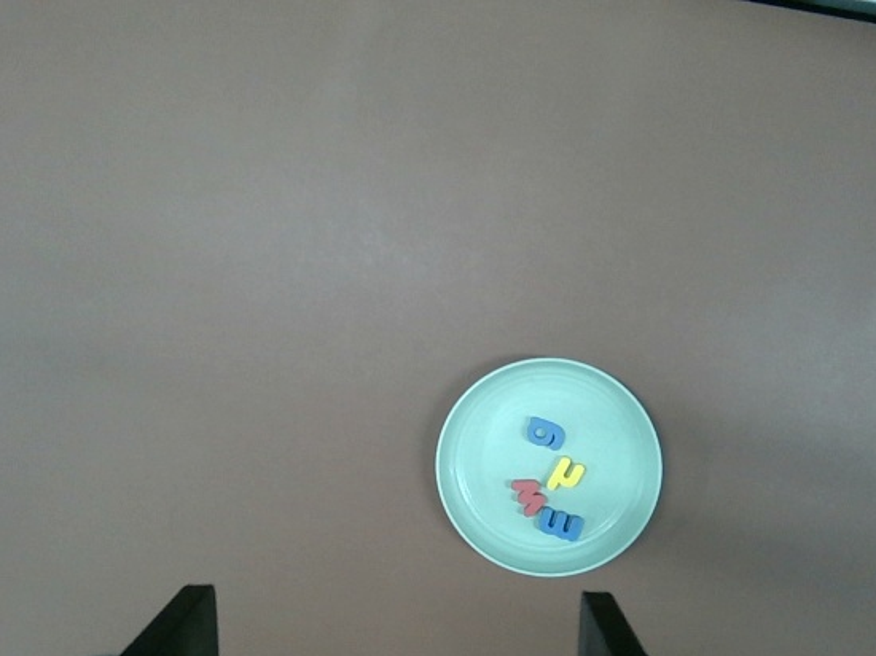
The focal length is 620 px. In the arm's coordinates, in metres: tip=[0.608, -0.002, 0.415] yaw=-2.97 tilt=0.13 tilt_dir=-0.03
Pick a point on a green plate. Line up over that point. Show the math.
Green plate: pixel (488, 449)
Going straight down, the gripper lands at: (484, 426)
Error right in the picture ≈ 0.003 m
Error up in the picture ≈ -0.022 m
Picture right, in the arm's axes = (cos(yaw), sin(yaw)) = (cos(-2.97), sin(-2.97)) = (-0.985, -0.171)
Picture up, in the arm's axes = (-sin(yaw), cos(yaw)) = (0.171, -0.985)
Move = error right × picture right + error up × picture up = 0.003 × (-0.985, -0.171) + (-0.022) × (0.171, -0.985) = (-0.007, 0.021) m
Target = tip + move = (0.608, -0.002) + (-0.007, 0.021) = (0.601, 0.019) m
Distance to move = √((-0.007)² + 0.021²) = 0.022 m
Lined up before the move (within 0.02 m)? 0.022 ≥ 0.02, so no
